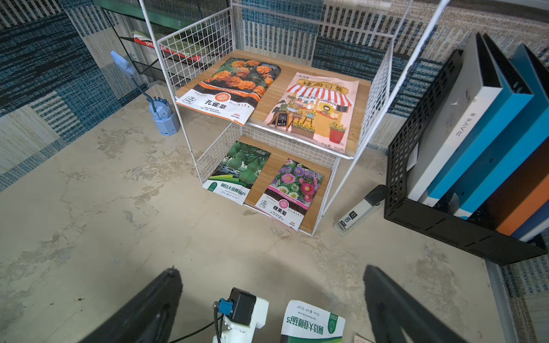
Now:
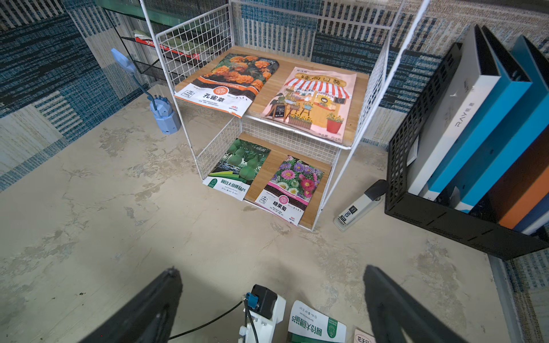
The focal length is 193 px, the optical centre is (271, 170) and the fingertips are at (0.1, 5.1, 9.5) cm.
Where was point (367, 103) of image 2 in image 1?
[370, 112]
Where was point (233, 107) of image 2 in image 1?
[235, 115]
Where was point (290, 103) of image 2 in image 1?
[292, 111]
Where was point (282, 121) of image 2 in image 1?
[285, 130]
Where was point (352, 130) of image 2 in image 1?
[354, 140]
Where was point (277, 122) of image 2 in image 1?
[280, 131]
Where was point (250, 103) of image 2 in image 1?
[252, 110]
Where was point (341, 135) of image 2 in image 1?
[344, 145]
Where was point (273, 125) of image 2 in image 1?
[275, 132]
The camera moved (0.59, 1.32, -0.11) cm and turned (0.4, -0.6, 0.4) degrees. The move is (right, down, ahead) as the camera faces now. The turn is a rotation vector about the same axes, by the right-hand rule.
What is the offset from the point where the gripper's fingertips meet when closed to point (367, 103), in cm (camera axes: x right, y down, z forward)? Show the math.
In image 1: (370, 112)
Lens distortion: small
Without the rotation = (370, 112) rotated by (-0.4, 0.6, -0.4) degrees = (372, 112)
Disparity in y = 112 - 103 = 9 px, too small to triangulate
Estimated depth: about 27.0 cm
Right of the camera: about 13.5 cm
Down from the camera: about -8.7 cm
Offset = (right, down, depth) - fingertips = (13.5, -8.7, 27.0) - (0.1, 5.1, 9.5) = (13.4, -13.8, 17.5) cm
Is that point where the fingertips would close? no
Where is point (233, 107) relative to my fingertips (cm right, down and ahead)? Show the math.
In image 1: (235, 115)
Lens distortion: small, but non-square pixels can throw off triangulation
Estimated depth: about 27.7 cm
Right of the camera: about -5.4 cm
Down from the camera: about -8.3 cm
Offset = (right, down, depth) - fingertips = (-5.4, -8.3, 27.7) - (0.1, 5.1, 9.5) = (-5.5, -13.4, 18.2) cm
Is that point where the fingertips would close? no
